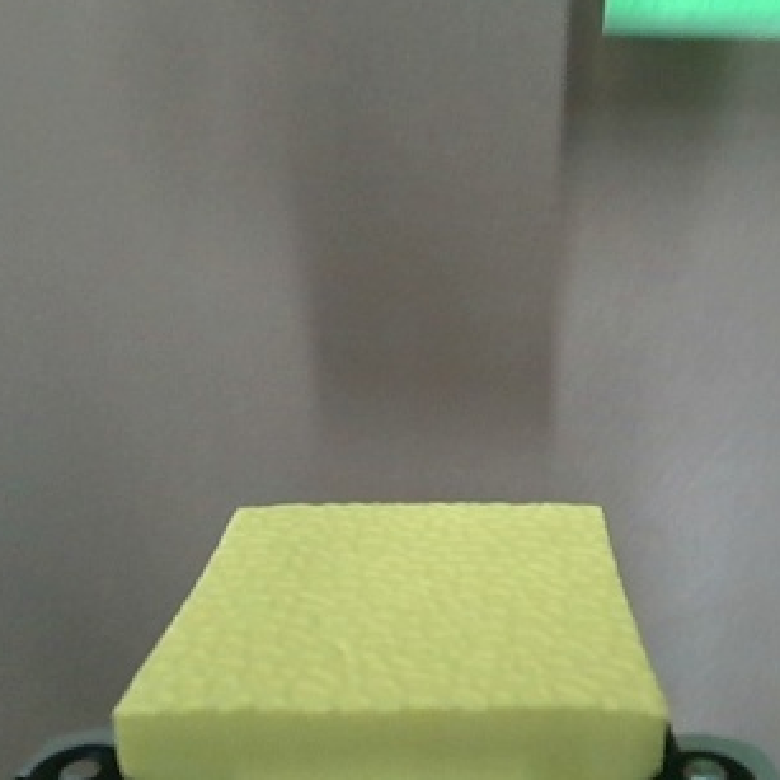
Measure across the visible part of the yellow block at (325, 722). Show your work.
Physical size: about 6.0 cm
Opposite edges: (115, 722), (664, 722)
Size in the image = 664 - 115 = 549 px
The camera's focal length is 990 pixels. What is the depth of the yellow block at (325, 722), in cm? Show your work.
Depth = focal length * physical size / size in the image = 990 * 6.0 / 549 = 10.8 cm
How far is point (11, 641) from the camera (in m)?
0.292
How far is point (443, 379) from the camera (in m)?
0.257
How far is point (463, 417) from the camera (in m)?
0.259
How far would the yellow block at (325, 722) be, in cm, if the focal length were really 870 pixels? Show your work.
Depth = focal length * physical size / size in the image = 870 * 6.0 / 549 = 9.5 cm
